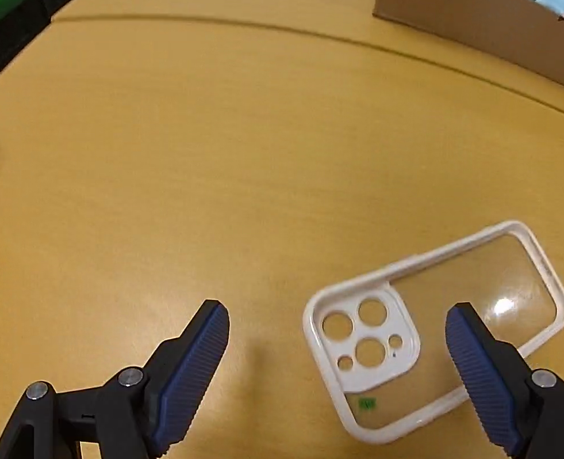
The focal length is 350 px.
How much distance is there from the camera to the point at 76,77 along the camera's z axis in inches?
9.57

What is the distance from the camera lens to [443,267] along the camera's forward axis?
16.8cm

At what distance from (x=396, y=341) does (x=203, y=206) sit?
0.119 meters

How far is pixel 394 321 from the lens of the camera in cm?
15.5

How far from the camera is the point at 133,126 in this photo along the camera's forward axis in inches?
8.45

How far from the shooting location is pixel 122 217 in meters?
0.182

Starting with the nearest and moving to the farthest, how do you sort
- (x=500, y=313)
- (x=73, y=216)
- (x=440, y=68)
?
(x=500, y=313) < (x=73, y=216) < (x=440, y=68)

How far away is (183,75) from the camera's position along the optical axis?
239mm

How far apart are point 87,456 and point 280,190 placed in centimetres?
17.4

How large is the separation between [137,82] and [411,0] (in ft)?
0.805

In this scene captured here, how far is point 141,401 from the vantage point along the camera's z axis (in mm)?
73

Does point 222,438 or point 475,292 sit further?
point 475,292

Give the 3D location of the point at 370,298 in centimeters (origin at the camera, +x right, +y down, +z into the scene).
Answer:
(4.1, 3.3, 16.1)

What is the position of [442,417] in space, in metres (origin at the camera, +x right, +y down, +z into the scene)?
(0.070, 0.088, 0.133)

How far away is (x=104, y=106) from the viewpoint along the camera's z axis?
8.84 inches

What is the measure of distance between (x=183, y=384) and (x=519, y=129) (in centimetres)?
28.2

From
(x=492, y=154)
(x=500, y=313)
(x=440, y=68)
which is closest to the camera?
(x=500, y=313)

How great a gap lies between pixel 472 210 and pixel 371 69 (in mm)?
135

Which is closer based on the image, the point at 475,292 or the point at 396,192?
the point at 475,292

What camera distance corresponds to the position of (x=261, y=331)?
15.6 cm

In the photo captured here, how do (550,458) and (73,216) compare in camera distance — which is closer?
(550,458)

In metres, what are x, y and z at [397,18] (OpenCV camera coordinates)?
(0.103, -0.199, 0.277)

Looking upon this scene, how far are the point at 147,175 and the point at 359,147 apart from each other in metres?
0.128
